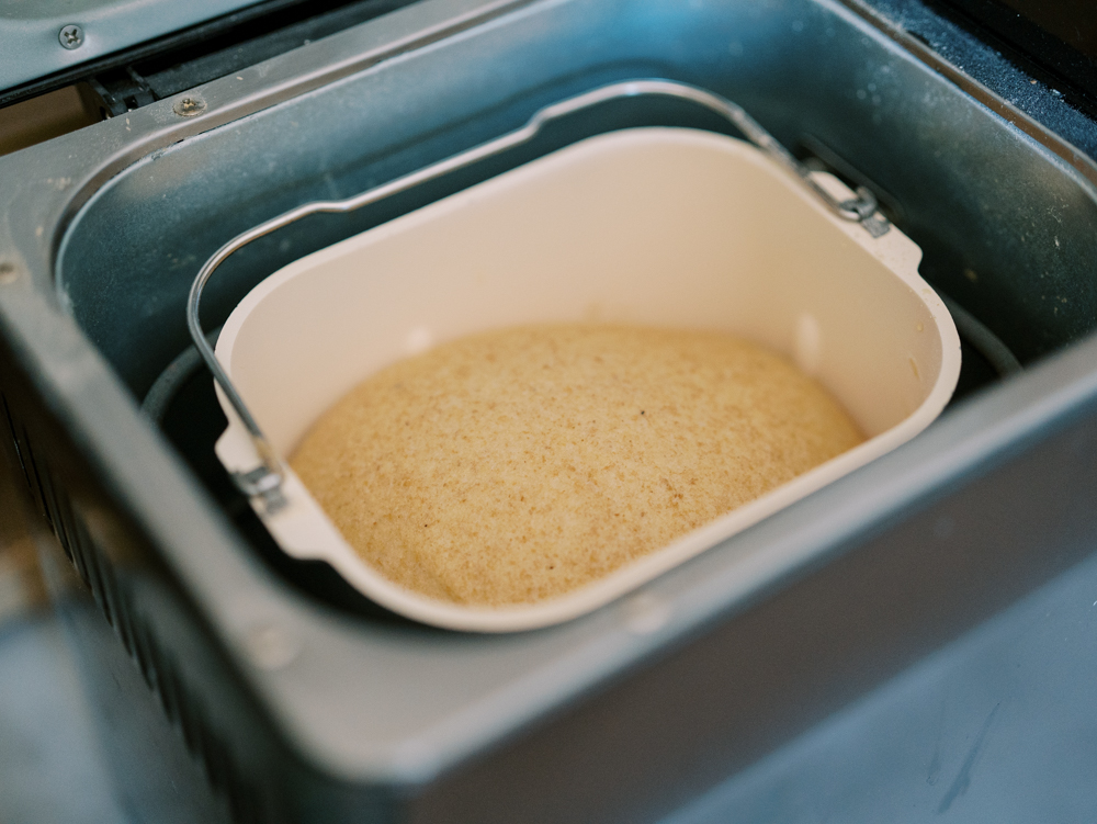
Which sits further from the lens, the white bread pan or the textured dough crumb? The white bread pan
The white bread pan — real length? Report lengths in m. Approximately 0.188m
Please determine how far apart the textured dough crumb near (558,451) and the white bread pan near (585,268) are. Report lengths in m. Approximately 0.077m
